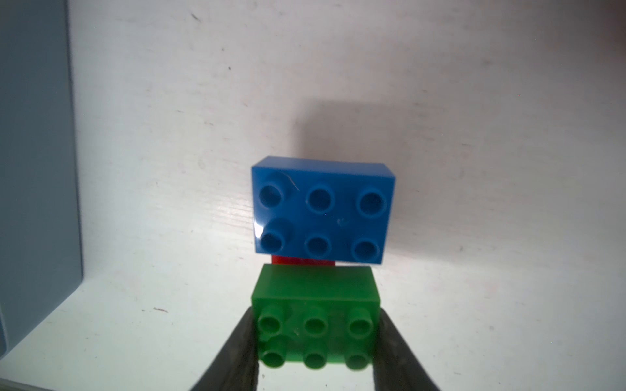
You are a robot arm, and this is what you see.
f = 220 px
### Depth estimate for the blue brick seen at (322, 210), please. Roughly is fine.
Around 71 mm.

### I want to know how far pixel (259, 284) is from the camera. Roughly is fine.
Somewhere near 79 mm.

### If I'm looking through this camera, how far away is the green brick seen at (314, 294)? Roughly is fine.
About 76 mm.

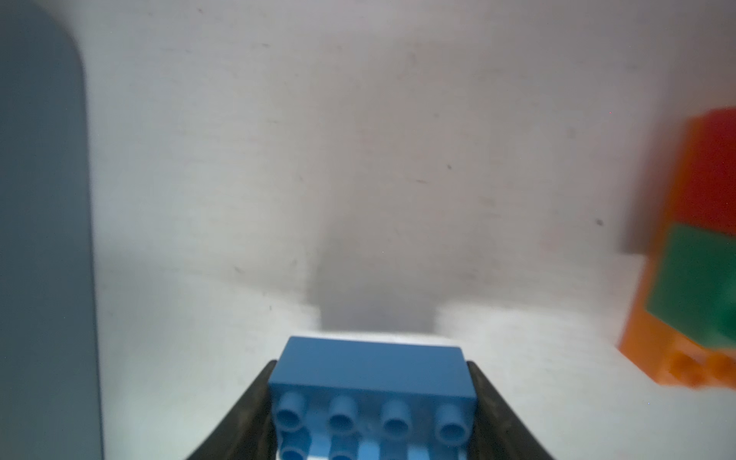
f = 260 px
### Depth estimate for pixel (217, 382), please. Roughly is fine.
Around 131 mm.

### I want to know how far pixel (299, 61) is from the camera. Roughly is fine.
Somewhere near 92 mm.

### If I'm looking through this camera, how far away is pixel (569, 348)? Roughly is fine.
About 120 mm.

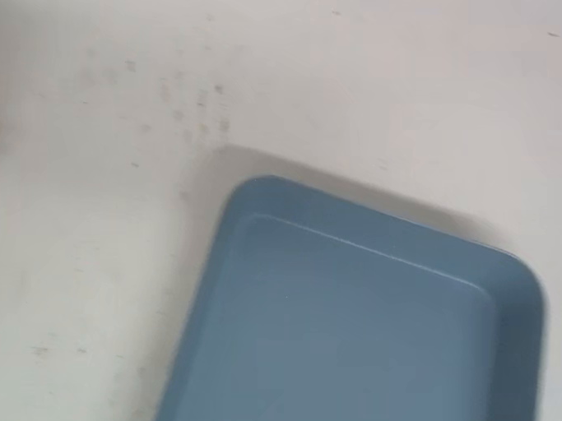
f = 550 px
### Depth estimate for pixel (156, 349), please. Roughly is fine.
Around 322 mm.

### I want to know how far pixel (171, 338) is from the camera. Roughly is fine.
Somewhere near 325 mm.

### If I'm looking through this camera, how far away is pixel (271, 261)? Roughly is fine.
About 347 mm.

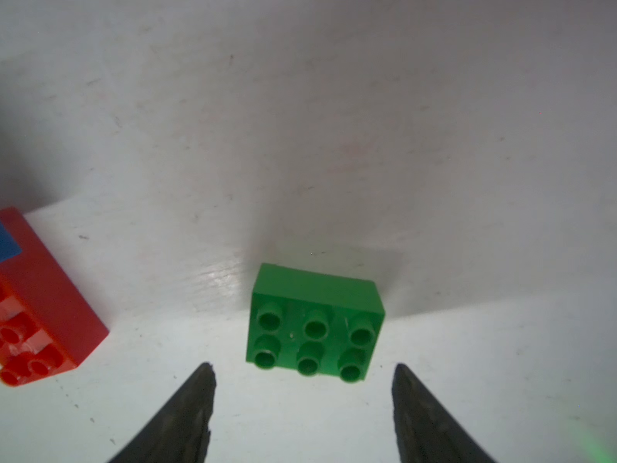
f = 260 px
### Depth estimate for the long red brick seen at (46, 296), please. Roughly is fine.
Around 100 mm.

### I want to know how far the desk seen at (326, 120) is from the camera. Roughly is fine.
Somewhere near 87 mm.

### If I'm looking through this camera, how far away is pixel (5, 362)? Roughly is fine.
About 104 mm.

